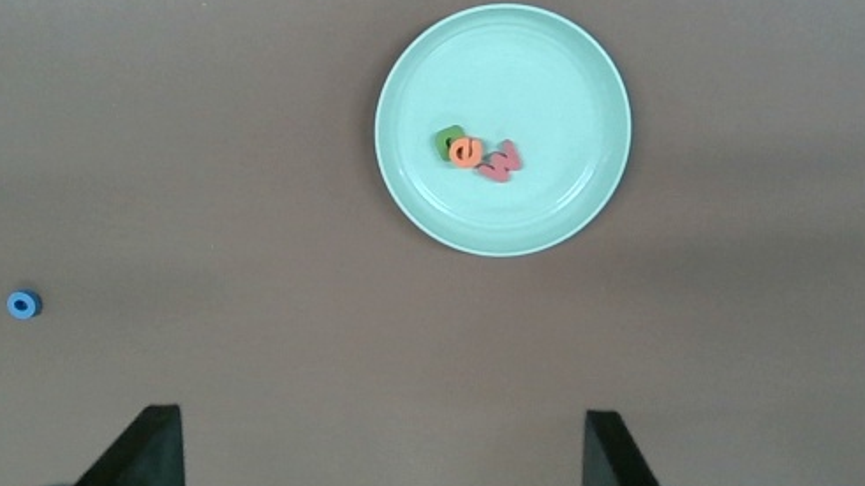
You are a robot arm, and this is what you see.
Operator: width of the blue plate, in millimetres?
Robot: 197 mm.
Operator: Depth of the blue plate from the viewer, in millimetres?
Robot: 534 mm.
